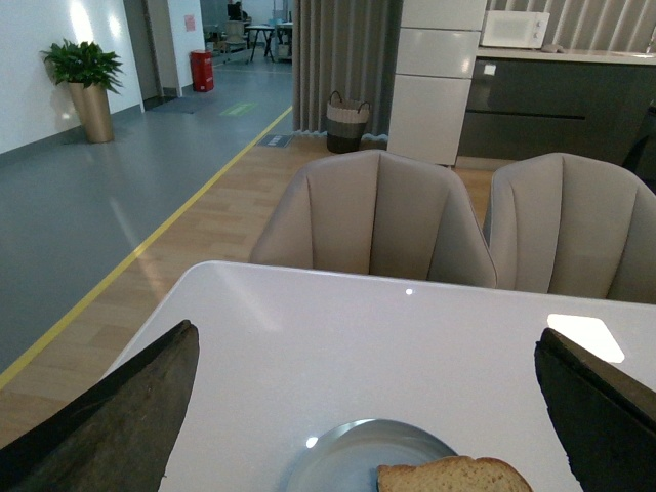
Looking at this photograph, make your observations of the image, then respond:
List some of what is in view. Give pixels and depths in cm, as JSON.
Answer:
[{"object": "bread", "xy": [456, 477], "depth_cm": 38.3}, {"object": "plate", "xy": [343, 455], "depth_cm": 43.5}]

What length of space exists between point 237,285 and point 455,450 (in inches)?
17.69

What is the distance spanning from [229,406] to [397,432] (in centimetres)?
20.5

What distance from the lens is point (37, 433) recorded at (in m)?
0.06

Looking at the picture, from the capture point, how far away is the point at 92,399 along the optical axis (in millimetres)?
70

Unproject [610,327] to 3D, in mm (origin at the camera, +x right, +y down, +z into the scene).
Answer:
(460, 123, 659)

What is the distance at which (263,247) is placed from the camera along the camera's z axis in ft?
2.68

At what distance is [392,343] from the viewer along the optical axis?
0.61 meters

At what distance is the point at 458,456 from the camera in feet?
1.32

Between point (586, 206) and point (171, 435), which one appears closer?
point (171, 435)

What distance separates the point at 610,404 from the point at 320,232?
0.75 meters

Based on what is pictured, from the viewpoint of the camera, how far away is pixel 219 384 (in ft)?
1.76

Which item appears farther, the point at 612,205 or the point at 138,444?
the point at 612,205

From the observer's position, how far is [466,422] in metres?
0.48

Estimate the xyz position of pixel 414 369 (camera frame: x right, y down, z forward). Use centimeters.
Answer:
(12.0, 16.2, 56.2)

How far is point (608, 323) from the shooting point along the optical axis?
2.185 ft

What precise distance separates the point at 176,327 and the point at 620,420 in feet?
0.30

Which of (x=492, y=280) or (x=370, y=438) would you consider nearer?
(x=370, y=438)
